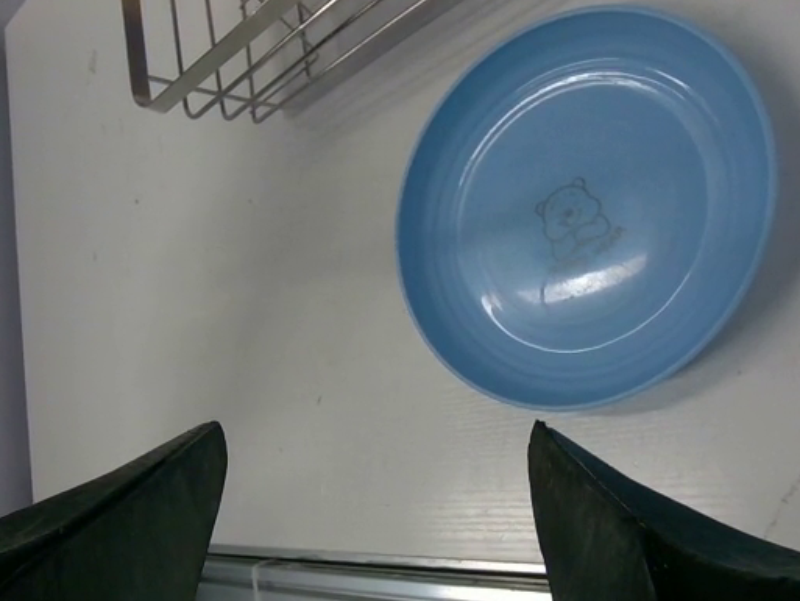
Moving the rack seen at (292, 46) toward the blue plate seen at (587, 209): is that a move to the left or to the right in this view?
Right
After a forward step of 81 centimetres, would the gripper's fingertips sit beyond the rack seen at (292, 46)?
Yep
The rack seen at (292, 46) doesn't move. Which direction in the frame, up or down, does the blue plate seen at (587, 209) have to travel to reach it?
Up
